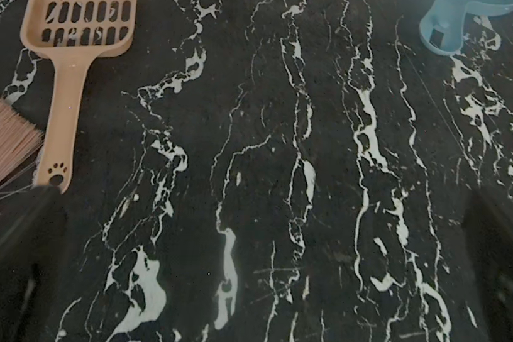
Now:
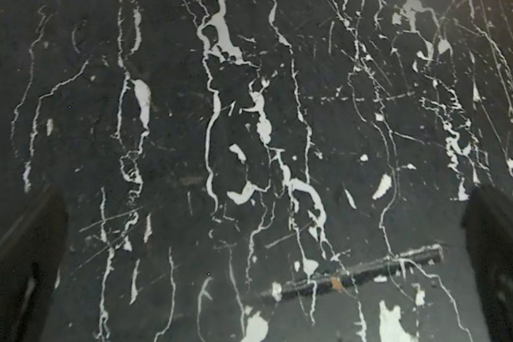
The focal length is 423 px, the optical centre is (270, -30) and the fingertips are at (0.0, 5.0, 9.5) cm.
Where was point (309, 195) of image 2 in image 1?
[437, 302]
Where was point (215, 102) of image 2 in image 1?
[365, 198]
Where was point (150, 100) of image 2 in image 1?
[315, 180]
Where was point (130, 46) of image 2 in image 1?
[303, 132]
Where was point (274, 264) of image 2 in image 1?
out of view
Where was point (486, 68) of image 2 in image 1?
out of view
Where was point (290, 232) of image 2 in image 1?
[420, 330]
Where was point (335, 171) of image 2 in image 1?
[459, 287]
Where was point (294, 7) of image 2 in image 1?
[429, 137]
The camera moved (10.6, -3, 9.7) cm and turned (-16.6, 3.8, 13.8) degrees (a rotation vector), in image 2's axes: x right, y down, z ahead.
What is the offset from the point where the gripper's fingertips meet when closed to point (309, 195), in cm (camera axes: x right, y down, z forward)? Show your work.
In image 1: (437, 302)
Lens distortion: small
With the camera's turn undone = (437, 302) rotated by (16.6, -3.8, -13.8) degrees = (433, 97)
Shift in x = 433 - 309 = 124 px
Pixels from centre = 433 - 270 = 163 px
Depth = (focal length * move right - pixels from centre * move ahead) / shift = (423 * 10.6 - 163 * 9.7) / 124 = (4483.8 - 1581.1) / 124 = 2902.7 / 124 = 23.4 cm
Right of the camera ~ 2.2 cm
Down from the camera ~ 11.7 cm
Offset = (right, down, depth) - fingertips = (2.2, 11.7, 23.4) - (0.0, 5.0, 9.5) = (2.2, 6.7, 13.9) cm
Is that point where the fingertips would close? no
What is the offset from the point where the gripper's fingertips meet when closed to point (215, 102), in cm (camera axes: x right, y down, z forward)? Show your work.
In image 1: (365, 198)
Lens distortion: small
With the camera's turn undone = (365, 198) rotated by (16.6, -3.8, -13.8) degrees = (361, 35)
Shift in x = 361 - 215 = 146 px
Pixels from centre = 361 - 270 = 91 px
Depth = (focal length * move right - pixels from centre * move ahead) / shift = (423 * 10.6 - 91 * 9.7) / 146 = (4483.8 - 882.7) / 146 = 3601.1 / 146 = 24.7 cm
Right of the camera ~ -3.2 cm
Down from the camera ~ 7.2 cm
Offset = (right, down, depth) - fingertips = (-3.2, 7.2, 24.7) - (0.0, 5.0, 9.5) = (-3.2, 2.2, 15.2) cm
Is that point where the fingertips would close? no
